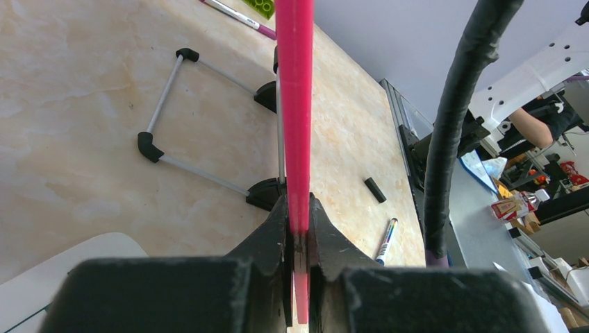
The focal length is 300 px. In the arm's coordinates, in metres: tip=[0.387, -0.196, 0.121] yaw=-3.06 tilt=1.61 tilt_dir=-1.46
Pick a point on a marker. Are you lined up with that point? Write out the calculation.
Marker: pixel (264, 30)
Going straight down, the gripper lands at: (207, 277)
Offset right in the image ≈ 0.002 m
Offset up in the image ≈ 0.410 m
Image right, in the arm's axes = (cos(yaw), sin(yaw)) = (cos(-3.06), sin(-3.06)) = (-0.997, -0.082)
Image up, in the arm's axes = (-sin(yaw), cos(yaw)) = (0.082, -0.997)
Move = offset right × image right + offset up × image up = 0.002 × (-0.997, -0.082) + 0.410 × (0.082, -0.997) = (0.032, -0.409) m
New position = tip + move = (0.387, -0.196) + (0.032, -0.409) = (0.419, -0.605) m
Length of the move = √(0.032² + (-0.409)²) = 0.410 m
Lined up (within 0.02 m)? 0.410 ≥ 0.02, so no
